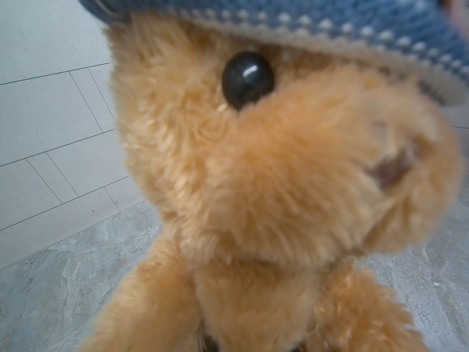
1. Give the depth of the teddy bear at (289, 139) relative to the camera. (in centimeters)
Around 5 centimeters.
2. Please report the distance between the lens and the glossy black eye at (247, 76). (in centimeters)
Around 5 centimeters.
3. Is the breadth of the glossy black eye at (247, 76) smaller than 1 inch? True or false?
True.
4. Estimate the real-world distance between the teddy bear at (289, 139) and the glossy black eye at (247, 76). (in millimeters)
Around 19 millimeters.
